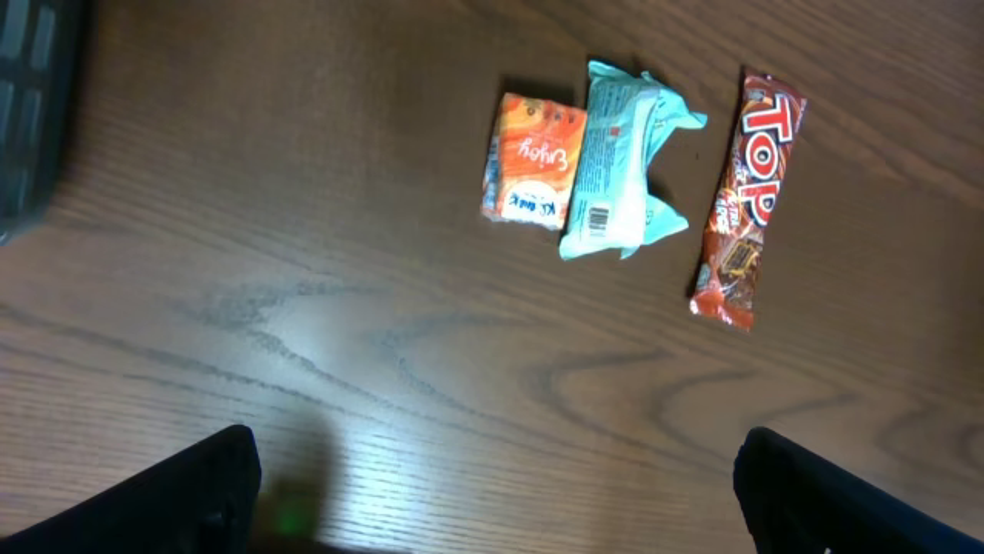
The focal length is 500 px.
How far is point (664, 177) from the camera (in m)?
0.356
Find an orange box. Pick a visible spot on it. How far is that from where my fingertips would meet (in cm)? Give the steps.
Where the fingertips would meet: at (490, 455), depth ≈ 9.5 cm
Orange box: at (538, 133), depth ≈ 29.8 cm
Ahead = object depth - fingertip depth = 29.8 - 9.5 = 20.3 cm
Right of the fingertips ≈ 2.7 cm
Down from the fingertips ≈ -12.0 cm
Straight-line distance = √(ahead² + right² + down²) = √(20.3² + 2.7² + (-12.0)²) = 23.7 cm
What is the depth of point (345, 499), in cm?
34.3
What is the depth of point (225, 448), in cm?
8.4
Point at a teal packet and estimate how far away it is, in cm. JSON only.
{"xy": [620, 217], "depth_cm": 31.4}
